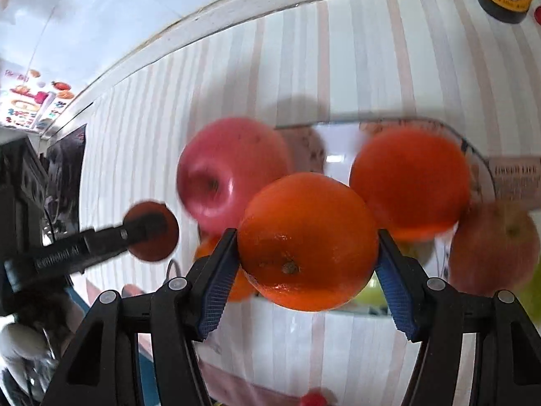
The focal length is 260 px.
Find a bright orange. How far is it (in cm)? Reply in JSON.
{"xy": [308, 245], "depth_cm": 8.7}
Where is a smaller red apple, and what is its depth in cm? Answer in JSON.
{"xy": [495, 247], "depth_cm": 10.2}
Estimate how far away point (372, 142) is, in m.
0.159
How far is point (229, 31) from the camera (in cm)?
31.1
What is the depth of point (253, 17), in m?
0.298
